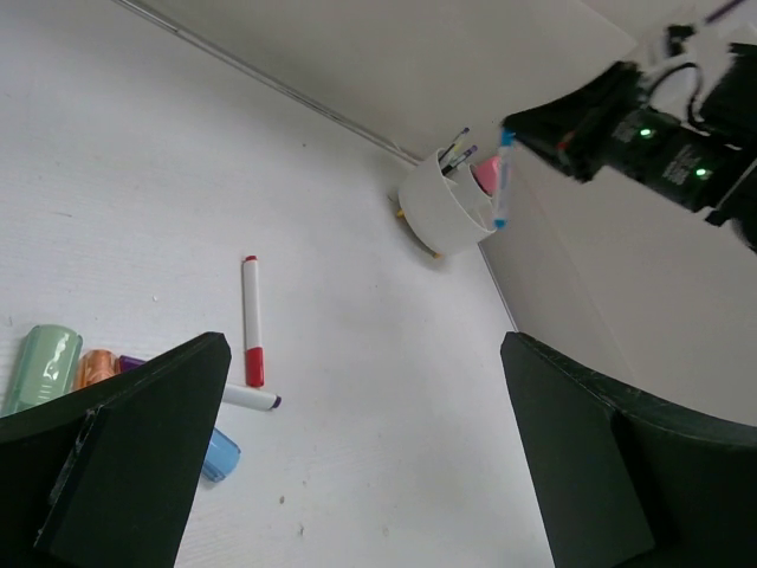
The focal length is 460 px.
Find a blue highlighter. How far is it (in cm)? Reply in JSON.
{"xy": [219, 452], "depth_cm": 30.1}
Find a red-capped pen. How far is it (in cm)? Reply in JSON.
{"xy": [251, 321], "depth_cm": 38.6}
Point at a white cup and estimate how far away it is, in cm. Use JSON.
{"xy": [444, 213], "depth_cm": 64.0}
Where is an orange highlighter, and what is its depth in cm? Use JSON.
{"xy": [96, 368], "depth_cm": 27.3}
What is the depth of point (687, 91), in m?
0.435
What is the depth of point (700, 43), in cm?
72.5
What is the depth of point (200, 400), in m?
0.128
